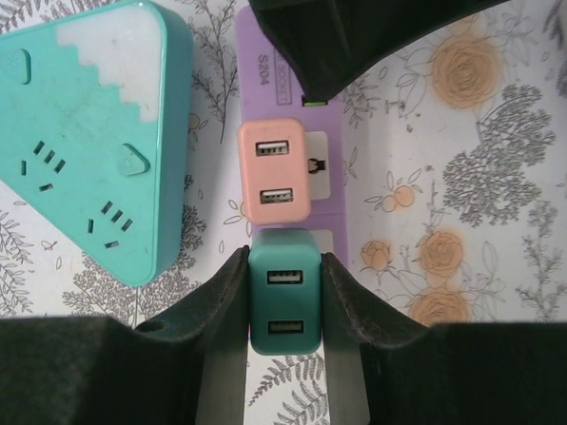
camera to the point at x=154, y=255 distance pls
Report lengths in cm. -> Maybe 18.7 cm.
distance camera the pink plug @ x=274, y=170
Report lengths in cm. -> About 14.1 cm.
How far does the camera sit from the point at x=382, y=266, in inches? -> Approximately 8.8 in.
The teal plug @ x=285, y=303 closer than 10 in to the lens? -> Yes
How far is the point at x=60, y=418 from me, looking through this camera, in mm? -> I'd say 30 mm.
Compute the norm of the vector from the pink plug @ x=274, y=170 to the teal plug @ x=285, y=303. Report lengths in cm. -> Around 4.9 cm, point to point.
